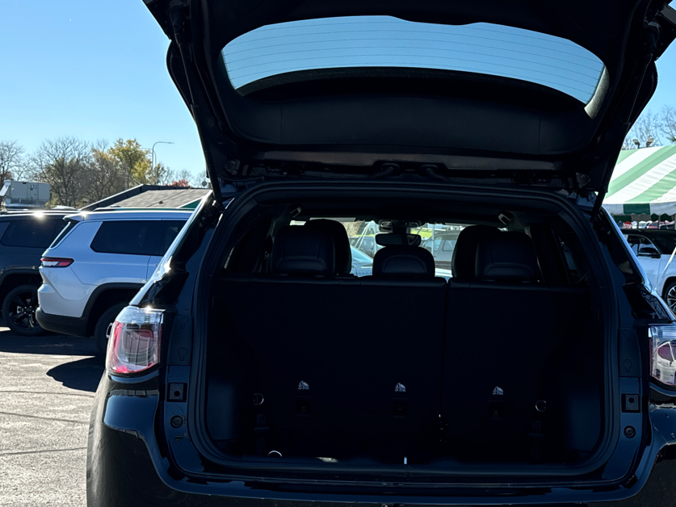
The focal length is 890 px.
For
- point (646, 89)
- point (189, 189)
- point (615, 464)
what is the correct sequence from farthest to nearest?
point (189, 189)
point (646, 89)
point (615, 464)

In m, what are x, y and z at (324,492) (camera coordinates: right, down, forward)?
(-0.04, 0.66, 2.43)

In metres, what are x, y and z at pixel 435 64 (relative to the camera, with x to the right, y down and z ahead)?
(0.34, -0.65, 3.11)

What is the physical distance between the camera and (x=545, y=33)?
118 inches

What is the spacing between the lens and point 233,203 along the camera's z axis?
3.20m

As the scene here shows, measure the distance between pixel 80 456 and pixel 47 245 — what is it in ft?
26.1

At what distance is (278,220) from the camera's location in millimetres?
4319

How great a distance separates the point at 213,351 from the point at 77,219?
8241 mm

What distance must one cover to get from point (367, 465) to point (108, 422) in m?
0.75

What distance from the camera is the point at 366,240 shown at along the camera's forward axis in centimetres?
513

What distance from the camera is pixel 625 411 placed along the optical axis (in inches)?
102

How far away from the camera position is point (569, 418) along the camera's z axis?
10.1 ft

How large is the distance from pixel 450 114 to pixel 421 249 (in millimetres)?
719

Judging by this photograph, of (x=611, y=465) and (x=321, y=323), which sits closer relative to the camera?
(x=611, y=465)

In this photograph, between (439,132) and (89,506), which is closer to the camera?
(89,506)

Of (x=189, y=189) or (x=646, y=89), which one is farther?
(x=189, y=189)

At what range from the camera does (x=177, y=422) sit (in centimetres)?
261

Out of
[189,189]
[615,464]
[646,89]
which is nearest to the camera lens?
[615,464]

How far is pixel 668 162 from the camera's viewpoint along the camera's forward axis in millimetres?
19202

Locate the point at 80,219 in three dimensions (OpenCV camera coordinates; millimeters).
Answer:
(-2972, -374, 10801)

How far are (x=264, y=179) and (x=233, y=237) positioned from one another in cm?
25

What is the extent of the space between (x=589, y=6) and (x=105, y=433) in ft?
6.50

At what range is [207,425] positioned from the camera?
2846mm
